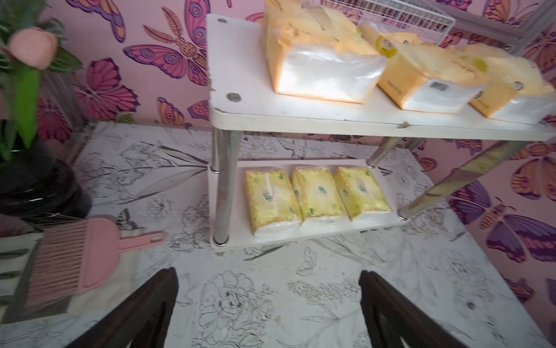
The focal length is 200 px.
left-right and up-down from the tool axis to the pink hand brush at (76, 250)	Left by 34.1 centimetres, down by 18.5 centimetres.
